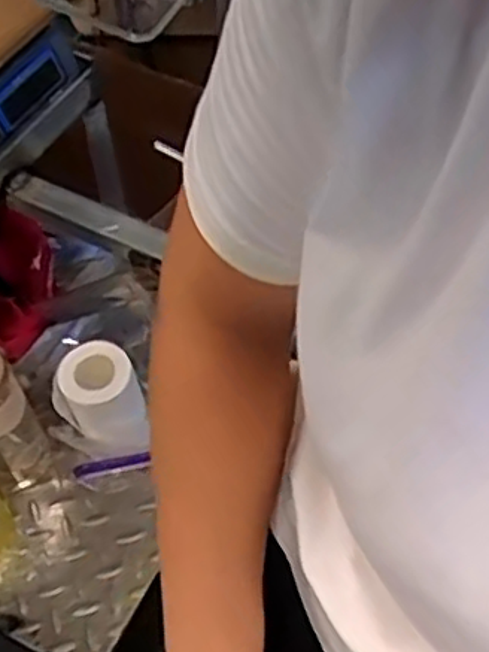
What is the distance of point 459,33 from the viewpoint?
216mm

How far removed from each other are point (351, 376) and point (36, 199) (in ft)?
1.93

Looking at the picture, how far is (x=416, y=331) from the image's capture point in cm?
25.4

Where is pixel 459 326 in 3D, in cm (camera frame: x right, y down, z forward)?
(6.3, 0.0, 24.1)

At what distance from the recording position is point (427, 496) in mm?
259

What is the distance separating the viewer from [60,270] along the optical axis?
110.3 cm

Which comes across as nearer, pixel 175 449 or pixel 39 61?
pixel 175 449

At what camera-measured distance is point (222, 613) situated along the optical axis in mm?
439

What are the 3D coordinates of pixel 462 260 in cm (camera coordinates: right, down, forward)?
(6.3, -1.9, 23.5)

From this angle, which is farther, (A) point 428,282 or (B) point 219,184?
(B) point 219,184

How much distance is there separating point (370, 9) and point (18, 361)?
833mm

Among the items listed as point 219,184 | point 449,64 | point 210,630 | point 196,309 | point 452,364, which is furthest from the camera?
point 210,630

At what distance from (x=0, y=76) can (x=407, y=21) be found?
63.5cm

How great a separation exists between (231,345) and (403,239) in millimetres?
168

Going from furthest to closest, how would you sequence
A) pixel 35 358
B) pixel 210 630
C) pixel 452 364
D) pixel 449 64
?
pixel 35 358
pixel 210 630
pixel 452 364
pixel 449 64

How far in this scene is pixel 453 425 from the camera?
247mm

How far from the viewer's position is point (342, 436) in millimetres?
283

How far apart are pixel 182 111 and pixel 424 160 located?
0.85 metres

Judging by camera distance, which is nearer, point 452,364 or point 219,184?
point 452,364

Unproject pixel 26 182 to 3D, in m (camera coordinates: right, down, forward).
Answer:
(-0.211, -0.139, 0.816)

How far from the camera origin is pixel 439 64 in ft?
0.73

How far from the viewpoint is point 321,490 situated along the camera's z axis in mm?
409

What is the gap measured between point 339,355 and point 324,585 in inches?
6.57
